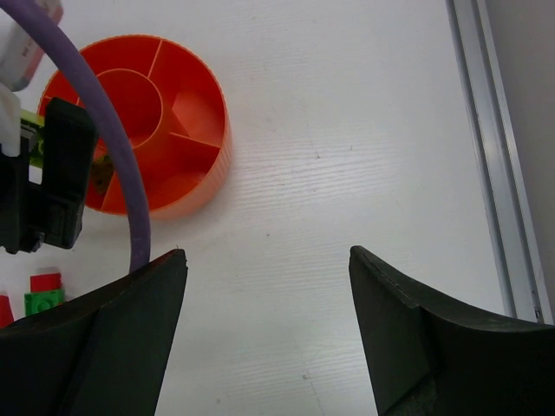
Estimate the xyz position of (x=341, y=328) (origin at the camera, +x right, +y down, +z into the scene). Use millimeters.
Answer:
(63, 121, 350)

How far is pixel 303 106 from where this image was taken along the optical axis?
375 millimetres

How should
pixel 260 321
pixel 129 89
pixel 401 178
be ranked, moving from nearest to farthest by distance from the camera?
pixel 129 89, pixel 260 321, pixel 401 178

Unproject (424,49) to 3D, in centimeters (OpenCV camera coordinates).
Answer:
(16.7, -18.5, 39.1)

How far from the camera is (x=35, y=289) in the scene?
0.324 meters

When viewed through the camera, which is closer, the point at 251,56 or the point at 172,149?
the point at 172,149

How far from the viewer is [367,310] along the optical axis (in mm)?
119

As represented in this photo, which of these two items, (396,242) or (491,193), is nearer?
(396,242)

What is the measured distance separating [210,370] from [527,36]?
0.502 metres

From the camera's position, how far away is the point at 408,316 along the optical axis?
0.081m

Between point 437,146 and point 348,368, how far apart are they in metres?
0.256

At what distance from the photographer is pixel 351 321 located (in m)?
0.351

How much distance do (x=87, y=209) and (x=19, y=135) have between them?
0.745 ft

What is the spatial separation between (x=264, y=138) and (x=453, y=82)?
22.7cm

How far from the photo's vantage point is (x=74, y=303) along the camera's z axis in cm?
8.9

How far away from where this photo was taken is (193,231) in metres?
0.352

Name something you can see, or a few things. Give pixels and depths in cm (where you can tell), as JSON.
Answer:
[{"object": "metal rail", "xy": [494, 156], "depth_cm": 39.3}, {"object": "bowl", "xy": [186, 130]}]

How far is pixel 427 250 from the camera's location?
0.364 meters
